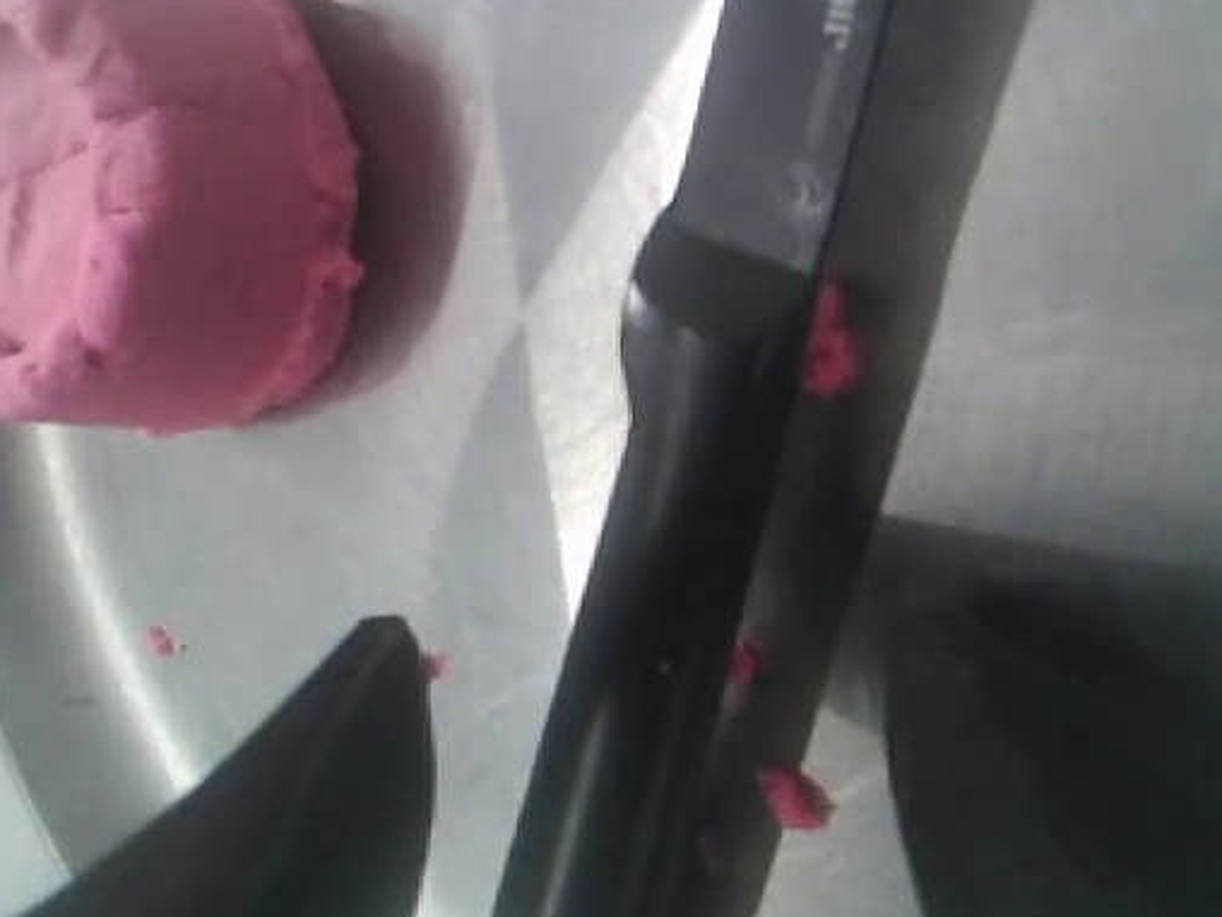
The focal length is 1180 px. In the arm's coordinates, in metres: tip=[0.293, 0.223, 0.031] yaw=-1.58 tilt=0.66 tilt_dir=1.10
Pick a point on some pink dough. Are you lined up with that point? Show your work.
Pink dough: at (111, 176)
Going straight down, the gripper lands at: (640, 773)
Error right in the picture: about -0.063 m
Error up in the picture: about 0.060 m
Picture right, in the arm's axes = (cos(yaw), sin(yaw)) = (cos(-1.58), sin(-1.58)) = (-0.009, -1.000)
Picture up, in the arm's axes = (-sin(yaw), cos(yaw)) = (1.000, -0.009)
Move = error right * picture right + error up * picture up = -0.063 * (-0.009, -1.000) + 0.060 * (1.000, -0.009) = (0.061, 0.062) m
Target = tip + move = (0.293, 0.223) + (0.061, 0.062) = (0.354, 0.285) m
Length of the move = sqrt(0.061^2 + 0.062^2) = 0.087 m
Lined up (within 0.02 m)? 0.087 >= 0.02, so no
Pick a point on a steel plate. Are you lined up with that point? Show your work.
Steel plate: at (1158, 203)
Going straight down, the gripper lands at: (640, 773)
Error right in the picture: about 0.041 m
Error up in the picture: about 0.056 m
Picture right, in the arm's axes = (cos(yaw), sin(yaw)) = (cos(-1.58), sin(-1.58)) = (-0.009, -1.000)
Picture up, in the arm's axes = (-sin(yaw), cos(yaw)) = (1.000, -0.009)
Move = error right * picture right + error up * picture up = 0.041 * (-0.009, -1.000) + 0.056 * (1.000, -0.009) = (0.056, -0.042) m
Target = tip + move = (0.293, 0.223) + (0.056, -0.042) = (0.349, 0.181) m
Length of the move = sqrt(0.056^2 + (-0.042)^2) = 0.070 m
Lined up (within 0.02 m)? 0.070 >= 0.02, so no
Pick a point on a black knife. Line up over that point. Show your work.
Black knife: at (698, 494)
Going straight down, the gripper lands at: (640, 773)
Error right in the picture: about 0.010 m
Error up in the picture: about 0.030 m
Picture right, in the arm's axes = (cos(yaw), sin(yaw)) = (cos(-1.58), sin(-1.58)) = (-0.009, -1.000)
Picture up, in the arm's axes = (-sin(yaw), cos(yaw)) = (1.000, -0.009)
Move = error right * picture right + error up * picture up = 0.010 * (-0.009, -1.000) + 0.030 * (1.000, -0.009) = (0.030, -0.010) m
Target = tip + move = (0.293, 0.223) + (0.030, -0.010) = (0.323, 0.213) m
Length of the move = sqrt(0.030^2 + (-0.010)^2) = 0.032 m
Lined up before moving (within 0.02 m)? 0.032 >= 0.02, so no
